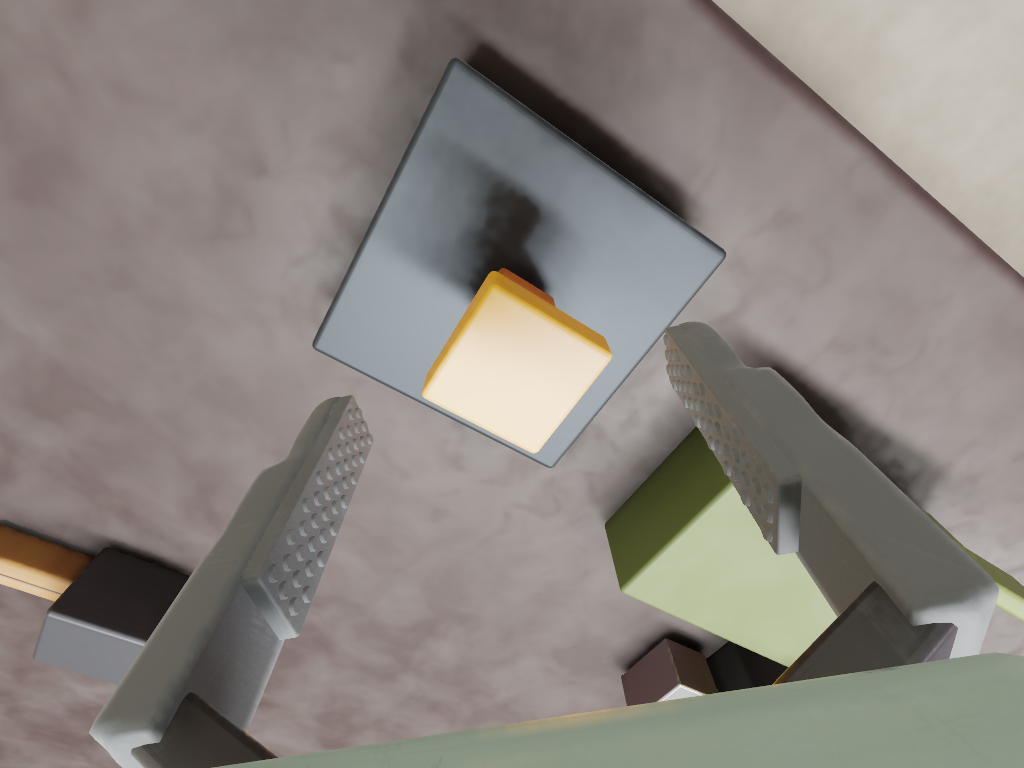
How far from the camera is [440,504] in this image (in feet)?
1.07

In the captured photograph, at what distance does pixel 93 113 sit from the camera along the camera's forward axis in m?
0.22

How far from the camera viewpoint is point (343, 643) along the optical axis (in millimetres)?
390

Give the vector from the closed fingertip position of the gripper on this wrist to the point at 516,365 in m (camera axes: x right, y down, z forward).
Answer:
(0.002, -0.006, 0.021)

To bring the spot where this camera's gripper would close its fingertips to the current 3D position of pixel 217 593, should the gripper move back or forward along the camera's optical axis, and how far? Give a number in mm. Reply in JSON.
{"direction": "back", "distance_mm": 56}

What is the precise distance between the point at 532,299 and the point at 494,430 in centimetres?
4.4

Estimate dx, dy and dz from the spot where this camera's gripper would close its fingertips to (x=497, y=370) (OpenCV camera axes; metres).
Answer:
(-0.004, -0.005, 0.022)

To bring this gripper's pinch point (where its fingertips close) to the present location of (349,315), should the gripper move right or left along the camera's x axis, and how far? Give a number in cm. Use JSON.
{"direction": "left", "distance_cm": 6.9}

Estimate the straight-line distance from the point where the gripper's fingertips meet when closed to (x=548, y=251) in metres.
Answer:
0.09

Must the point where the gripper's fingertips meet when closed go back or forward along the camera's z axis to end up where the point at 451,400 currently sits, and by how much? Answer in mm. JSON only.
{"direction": "forward", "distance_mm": 26}

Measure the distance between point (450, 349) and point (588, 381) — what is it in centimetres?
4.3

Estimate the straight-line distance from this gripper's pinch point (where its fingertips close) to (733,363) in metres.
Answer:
0.06

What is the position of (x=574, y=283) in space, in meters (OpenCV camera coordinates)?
(0.026, -0.042, 0.214)

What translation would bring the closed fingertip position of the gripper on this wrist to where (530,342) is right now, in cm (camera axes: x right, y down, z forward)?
(0.6, -1.3, 1.7)

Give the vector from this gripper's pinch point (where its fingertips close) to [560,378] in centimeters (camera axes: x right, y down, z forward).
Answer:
(1.5, -0.3, 2.3)

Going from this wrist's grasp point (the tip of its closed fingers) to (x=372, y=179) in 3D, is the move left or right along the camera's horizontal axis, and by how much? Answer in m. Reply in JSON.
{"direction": "left", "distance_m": 0.064}

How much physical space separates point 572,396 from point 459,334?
0.132 ft

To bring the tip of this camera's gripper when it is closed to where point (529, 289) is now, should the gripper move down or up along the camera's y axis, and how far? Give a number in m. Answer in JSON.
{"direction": "up", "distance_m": 0.037}

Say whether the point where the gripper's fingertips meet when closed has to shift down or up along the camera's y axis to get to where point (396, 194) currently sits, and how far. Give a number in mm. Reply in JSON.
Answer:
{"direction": "up", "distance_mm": 73}

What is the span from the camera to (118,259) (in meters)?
0.25
